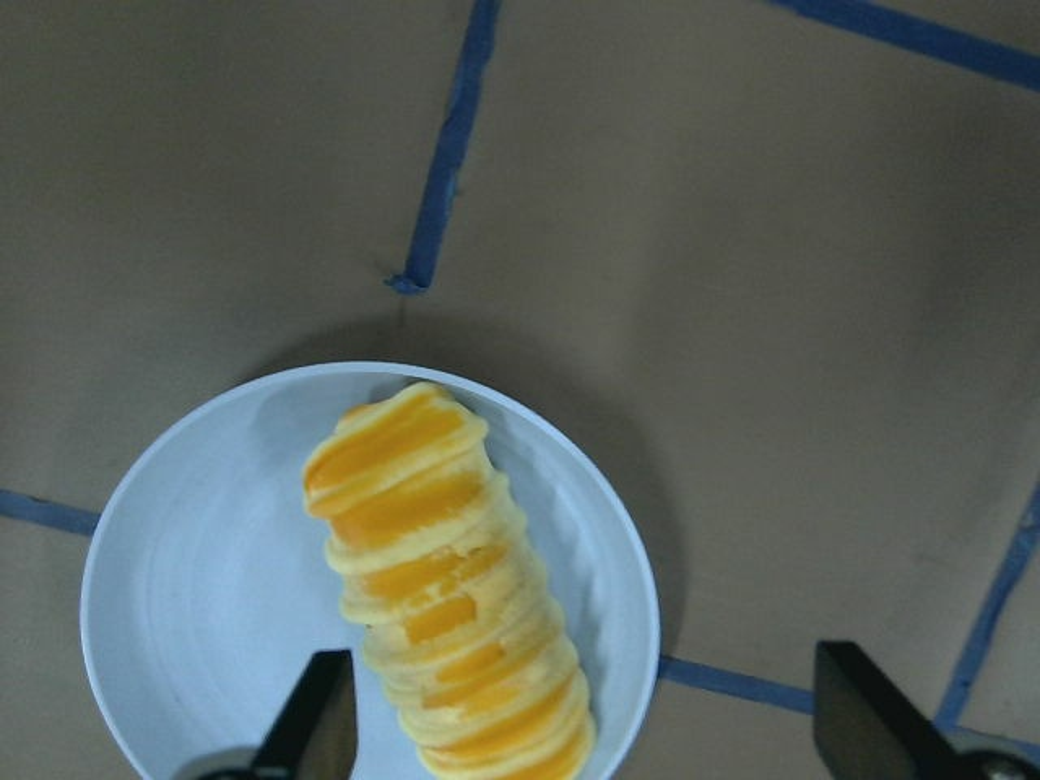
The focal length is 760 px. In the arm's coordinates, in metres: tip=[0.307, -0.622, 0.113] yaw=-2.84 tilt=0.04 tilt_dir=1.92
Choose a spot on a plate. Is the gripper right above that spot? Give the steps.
Plate: pixel (212, 592)
Spot straight below the gripper: (556, 502)
Gap right in the image ≈ -0.129 m
Gap up in the image ≈ -0.032 m
Image right, in the arm's axes = (cos(yaw), sin(yaw)) = (cos(-2.84), sin(-2.84)) = (-0.955, -0.297)
Image up, in the arm's axes = (-sin(yaw), cos(yaw)) = (0.297, -0.955)
Move = gap right × image right + gap up × image up = -0.129 × (-0.955, -0.297) + (-0.032) × (0.297, -0.955) = (0.114, 0.069) m
Goal = tip + move = (0.307, -0.622) + (0.114, 0.069) = (0.421, -0.553) m
Distance to move = √(0.114² + 0.069²) = 0.133 m
Lined up (within 0.02 m)? 0.133 ≥ 0.02, so no
